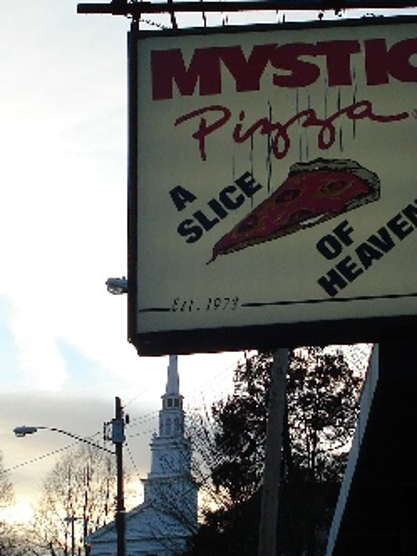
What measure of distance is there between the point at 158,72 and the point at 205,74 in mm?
245

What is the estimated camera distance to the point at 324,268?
19.9ft

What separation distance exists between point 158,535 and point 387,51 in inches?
1562

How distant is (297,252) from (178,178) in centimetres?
69

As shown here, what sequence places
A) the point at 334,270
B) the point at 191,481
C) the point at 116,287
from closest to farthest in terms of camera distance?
the point at 334,270 < the point at 116,287 < the point at 191,481

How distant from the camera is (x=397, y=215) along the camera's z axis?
612 cm

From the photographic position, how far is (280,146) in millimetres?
6254

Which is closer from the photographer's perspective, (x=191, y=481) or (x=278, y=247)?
(x=278, y=247)

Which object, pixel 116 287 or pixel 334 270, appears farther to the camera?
pixel 116 287

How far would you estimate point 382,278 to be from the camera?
5.96m

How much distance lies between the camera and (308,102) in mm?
6346

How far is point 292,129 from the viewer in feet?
20.6

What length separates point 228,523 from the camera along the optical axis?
35.8 meters

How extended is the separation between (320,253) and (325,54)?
3.36ft

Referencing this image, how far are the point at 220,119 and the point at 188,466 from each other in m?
32.2

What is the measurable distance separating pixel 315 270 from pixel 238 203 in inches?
19.5

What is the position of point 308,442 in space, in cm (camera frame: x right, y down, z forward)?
(252, 413, 3366)

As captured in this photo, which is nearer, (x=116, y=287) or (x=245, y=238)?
(x=245, y=238)

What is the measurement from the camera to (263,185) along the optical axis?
20.4 ft

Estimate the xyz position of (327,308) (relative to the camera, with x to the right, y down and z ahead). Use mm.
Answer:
(526, 137, 5947)

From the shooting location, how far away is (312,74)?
6.41m

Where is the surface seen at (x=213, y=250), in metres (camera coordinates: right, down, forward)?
(0.02, -0.13, 6.17)

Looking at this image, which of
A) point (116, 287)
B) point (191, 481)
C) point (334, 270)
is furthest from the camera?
point (191, 481)
